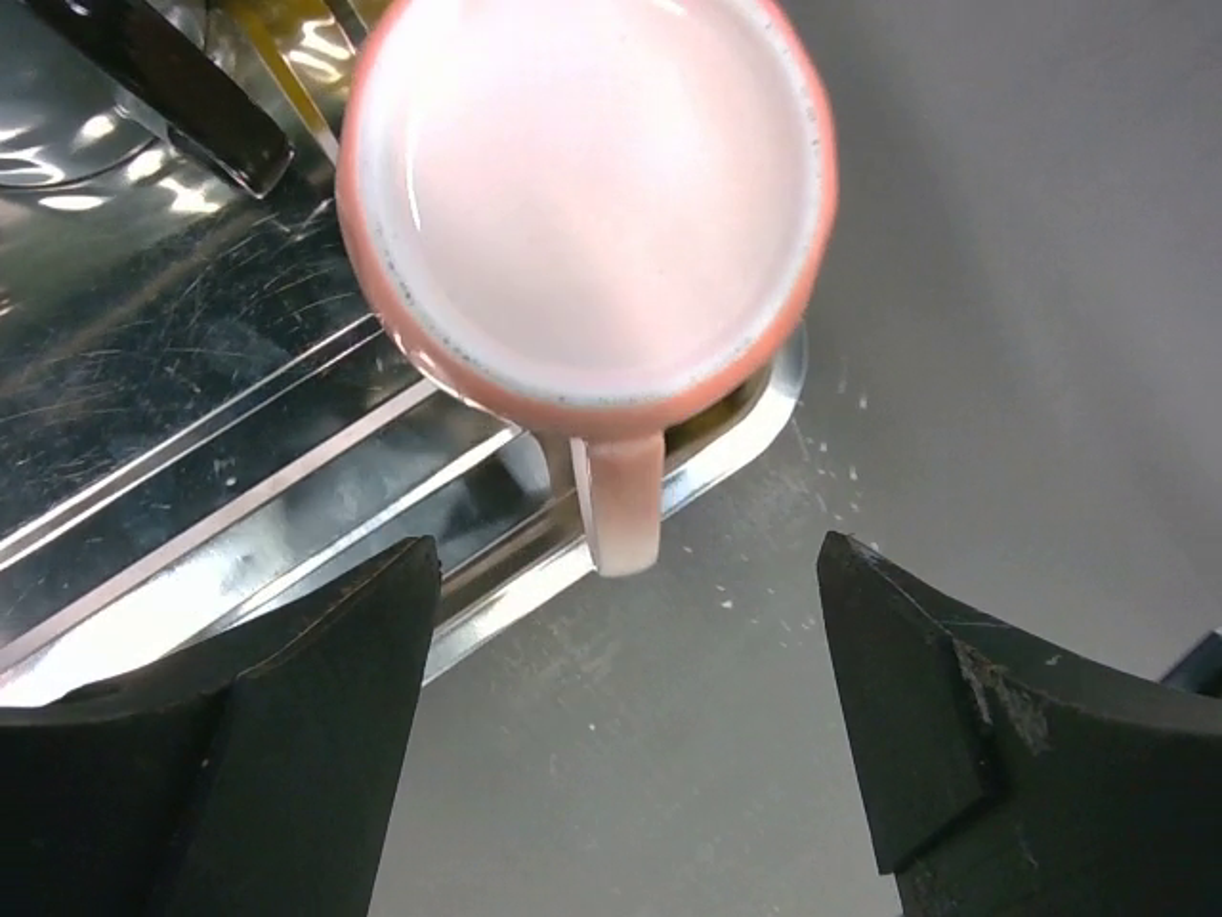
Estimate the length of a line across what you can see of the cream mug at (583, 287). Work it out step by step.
Physical span: about 7.2 cm
Endpoints: (361, 287), (810, 287)
Apparent span = 810 - 361 = 449 px
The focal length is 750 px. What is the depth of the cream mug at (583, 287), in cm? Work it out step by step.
Depth = focal length * physical span / apparent span = 750 * 7.2 / 449 = 12.0 cm
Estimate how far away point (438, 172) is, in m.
0.110
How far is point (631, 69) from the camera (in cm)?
11.0
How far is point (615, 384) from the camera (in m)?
0.118
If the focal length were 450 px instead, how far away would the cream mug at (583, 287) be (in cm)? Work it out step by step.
Depth = focal length * physical span / apparent span = 450 * 7.2 / 449 = 7.2 cm
